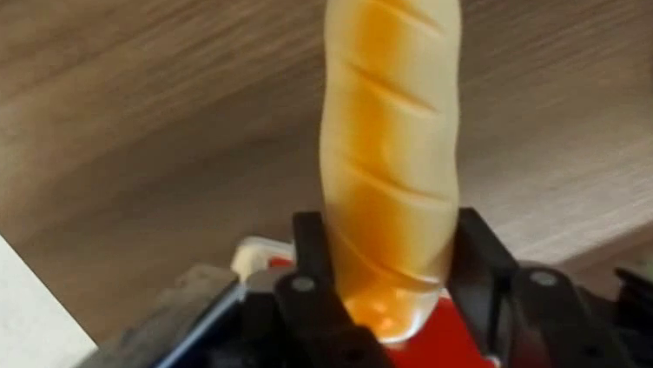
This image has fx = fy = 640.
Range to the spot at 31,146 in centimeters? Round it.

30 centimeters

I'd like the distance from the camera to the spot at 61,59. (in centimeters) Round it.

28 centimeters

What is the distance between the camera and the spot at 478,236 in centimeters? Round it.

15 centimeters

